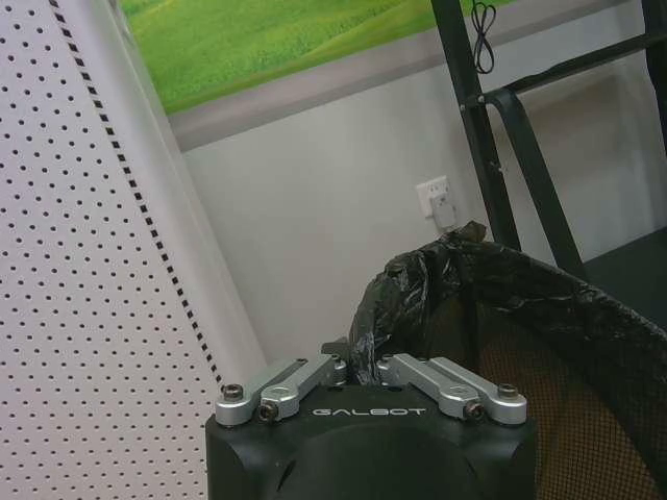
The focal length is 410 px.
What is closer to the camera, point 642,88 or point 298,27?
point 298,27

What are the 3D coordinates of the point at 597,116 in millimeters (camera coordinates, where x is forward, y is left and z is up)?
(1082, -699, 376)

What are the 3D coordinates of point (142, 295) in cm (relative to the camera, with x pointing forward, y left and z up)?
(44.0, 20.7, -4.1)

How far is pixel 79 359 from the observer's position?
0.438 meters

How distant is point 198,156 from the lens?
926 millimetres

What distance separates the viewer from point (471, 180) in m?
1.050

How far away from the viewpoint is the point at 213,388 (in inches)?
18.50

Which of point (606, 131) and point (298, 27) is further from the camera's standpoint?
point (606, 131)

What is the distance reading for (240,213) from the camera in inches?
37.94

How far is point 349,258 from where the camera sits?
102.9 centimetres

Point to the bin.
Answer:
(542,354)

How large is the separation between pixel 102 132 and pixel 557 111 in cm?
106.9

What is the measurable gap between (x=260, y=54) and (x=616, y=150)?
3.178 feet

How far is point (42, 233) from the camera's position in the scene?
412mm

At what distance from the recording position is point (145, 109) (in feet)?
1.597

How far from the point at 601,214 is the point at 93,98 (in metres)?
1.223

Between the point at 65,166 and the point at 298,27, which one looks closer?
the point at 65,166

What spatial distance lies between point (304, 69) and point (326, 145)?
176 millimetres
